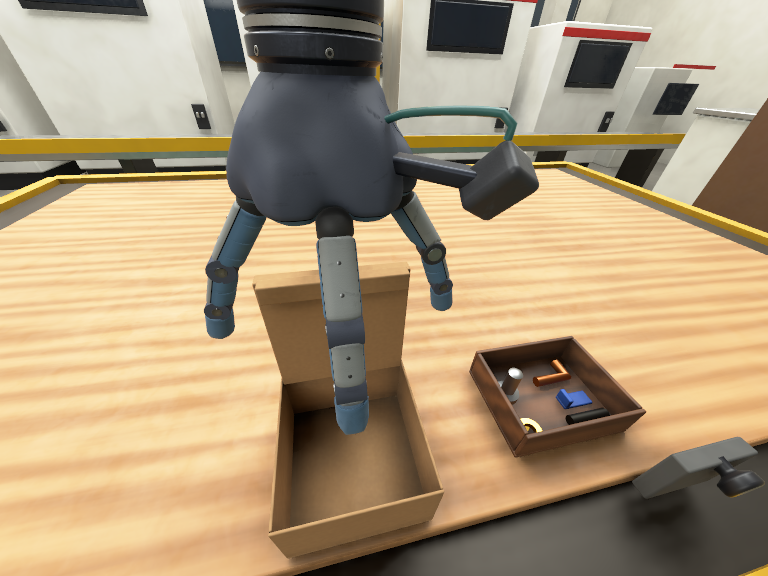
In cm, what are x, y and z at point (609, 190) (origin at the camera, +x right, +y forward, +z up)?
(109.0, 137.2, 47.1)

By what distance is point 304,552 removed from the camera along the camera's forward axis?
29.3cm

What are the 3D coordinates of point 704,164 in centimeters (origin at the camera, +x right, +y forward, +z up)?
(319.9, 283.4, 123.3)

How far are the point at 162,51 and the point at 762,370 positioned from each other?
4551 millimetres

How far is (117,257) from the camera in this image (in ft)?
2.416

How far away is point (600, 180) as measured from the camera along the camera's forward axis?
4.898 ft

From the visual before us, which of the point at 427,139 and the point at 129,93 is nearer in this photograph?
the point at 427,139

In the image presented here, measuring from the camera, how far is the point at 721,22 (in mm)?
4278

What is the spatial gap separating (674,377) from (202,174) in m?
1.719

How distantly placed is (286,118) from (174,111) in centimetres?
429.0

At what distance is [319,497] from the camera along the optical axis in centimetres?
33.5

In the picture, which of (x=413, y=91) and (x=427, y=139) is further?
(x=413, y=91)

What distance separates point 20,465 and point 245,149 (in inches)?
21.22

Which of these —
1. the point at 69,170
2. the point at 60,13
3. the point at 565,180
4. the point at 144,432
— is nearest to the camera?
the point at 144,432

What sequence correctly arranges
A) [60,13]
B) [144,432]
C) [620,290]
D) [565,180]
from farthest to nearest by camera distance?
[60,13]
[565,180]
[620,290]
[144,432]

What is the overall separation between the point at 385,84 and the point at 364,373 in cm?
492.7

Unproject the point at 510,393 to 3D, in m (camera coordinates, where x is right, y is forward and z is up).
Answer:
(0.191, 0.428, -0.159)

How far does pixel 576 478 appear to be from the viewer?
1.187ft

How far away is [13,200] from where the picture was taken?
1.032m

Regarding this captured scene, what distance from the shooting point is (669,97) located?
4.033m

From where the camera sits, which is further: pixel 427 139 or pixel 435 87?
pixel 435 87

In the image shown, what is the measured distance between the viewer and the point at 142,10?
2677 millimetres

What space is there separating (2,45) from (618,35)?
21.970 feet
